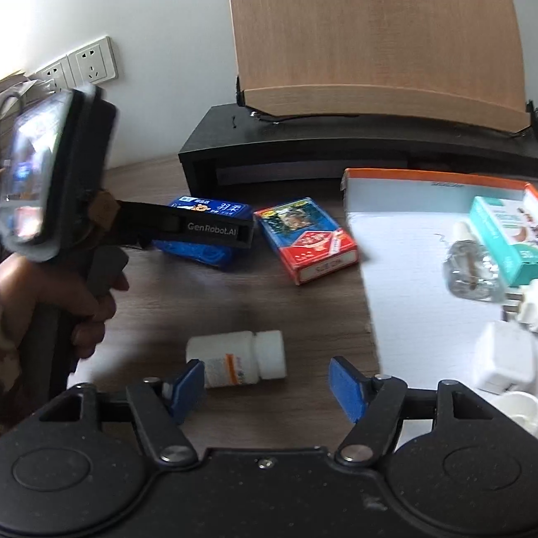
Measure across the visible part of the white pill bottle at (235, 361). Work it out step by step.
True span ≈ 3.1 cm
Endpoints: (232, 332), (238, 384)
Span in pixels = sqrt((238 - 232)^2 + (384 - 332)^2) = 52 px
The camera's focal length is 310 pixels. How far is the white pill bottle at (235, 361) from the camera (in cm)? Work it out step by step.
Distance from the camera = focal length * true span / span in pixels = 310 * 3.1 / 52 = 18.5 cm
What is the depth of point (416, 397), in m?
0.083
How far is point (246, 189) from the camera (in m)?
0.356
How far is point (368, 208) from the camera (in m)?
0.292
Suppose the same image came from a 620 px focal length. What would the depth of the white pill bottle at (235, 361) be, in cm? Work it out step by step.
Distance from the camera = focal length * true span / span in pixels = 620 * 3.1 / 52 = 37.0 cm
